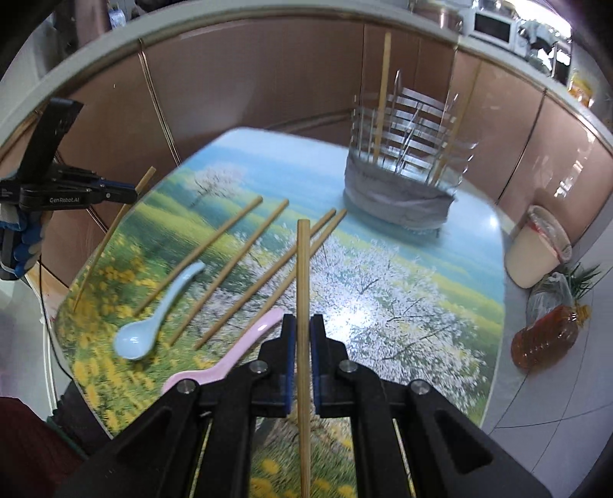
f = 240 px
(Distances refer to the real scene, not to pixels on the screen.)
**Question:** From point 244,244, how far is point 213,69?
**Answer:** 397 mm

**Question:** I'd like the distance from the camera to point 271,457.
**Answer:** 150 mm

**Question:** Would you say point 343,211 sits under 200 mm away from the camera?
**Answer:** no

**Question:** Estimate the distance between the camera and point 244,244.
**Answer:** 278 mm

